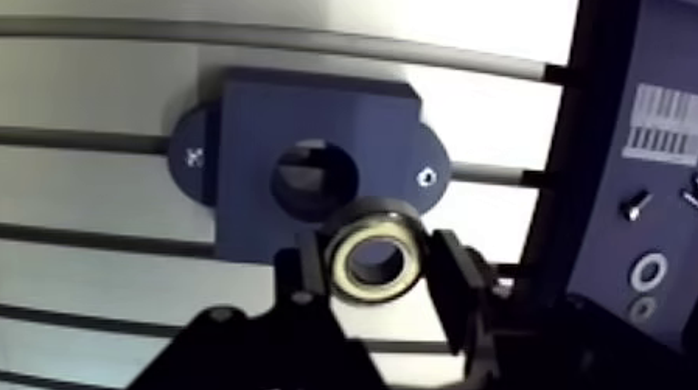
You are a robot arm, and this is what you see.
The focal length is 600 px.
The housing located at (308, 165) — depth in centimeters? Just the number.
25.3
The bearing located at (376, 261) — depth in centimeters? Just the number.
18.6
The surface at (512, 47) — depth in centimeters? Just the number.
24.1
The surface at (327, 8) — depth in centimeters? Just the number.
22.7
